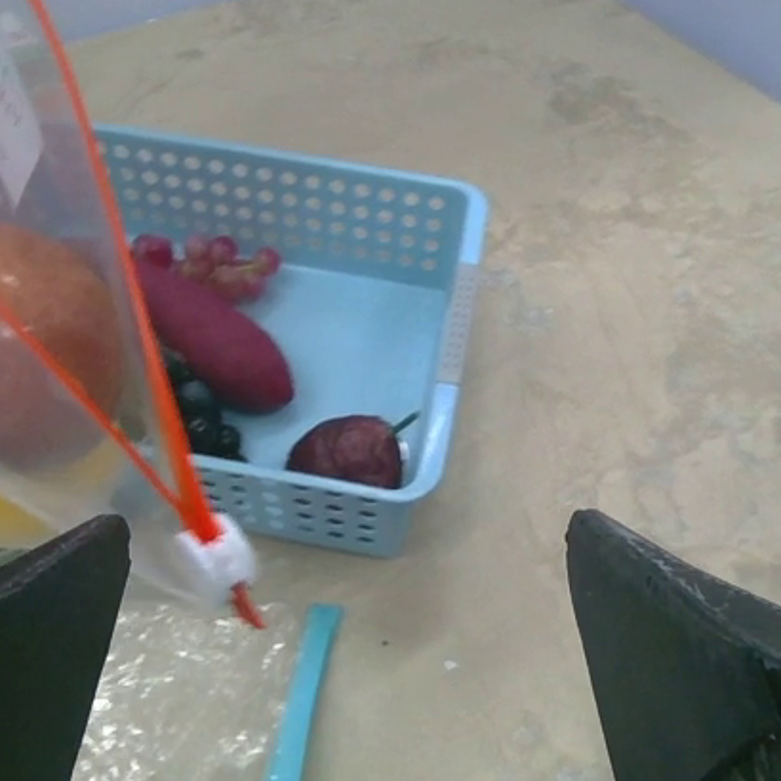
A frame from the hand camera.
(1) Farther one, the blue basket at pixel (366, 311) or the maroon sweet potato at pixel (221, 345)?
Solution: the blue basket
